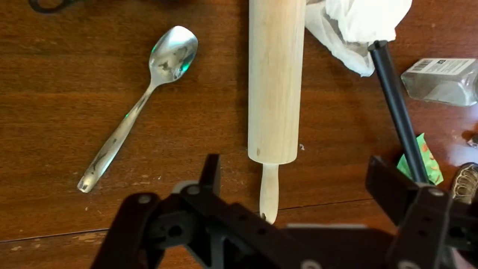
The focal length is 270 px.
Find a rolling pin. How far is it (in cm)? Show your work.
Pixel: (275, 104)
Edges: (247, 111), (299, 111)
Size in pixels = 299 - 247 = 52 px
Physical size: about 5.5 cm
Distance from the camera = focal length * physical size / size in pixels = 270 * 5.5 / 52 = 28.6 cm
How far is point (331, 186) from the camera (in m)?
0.394
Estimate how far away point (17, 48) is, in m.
0.257
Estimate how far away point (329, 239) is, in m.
0.090
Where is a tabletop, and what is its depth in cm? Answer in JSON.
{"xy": [67, 123], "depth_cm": 28.5}
